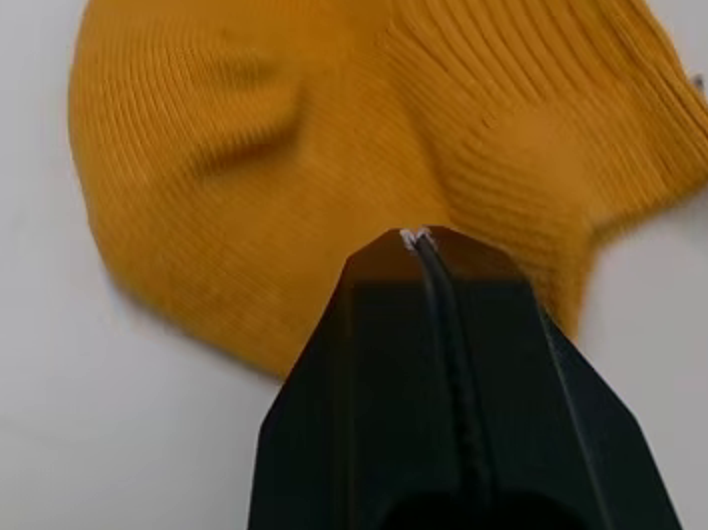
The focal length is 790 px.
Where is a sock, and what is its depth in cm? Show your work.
Position in the image: (365, 25)
Edge pixels: (81, 35), (663, 35)
Apparent size = 663 − 81 = 582 px
Real size ≈ 8.4 cm
Depth = focal length × real size / apparent size = 790 × 8.4 / 582 = 11.4 cm
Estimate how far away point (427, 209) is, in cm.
10.5
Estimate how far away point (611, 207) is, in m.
0.106
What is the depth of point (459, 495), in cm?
5.7
